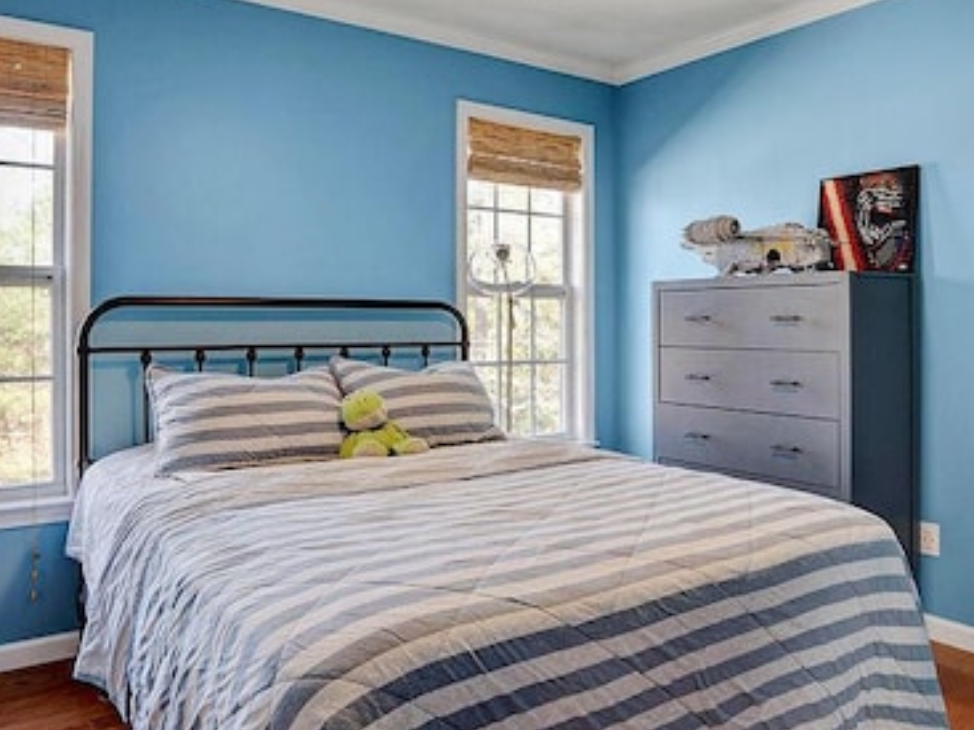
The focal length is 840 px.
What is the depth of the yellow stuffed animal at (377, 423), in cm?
295.9
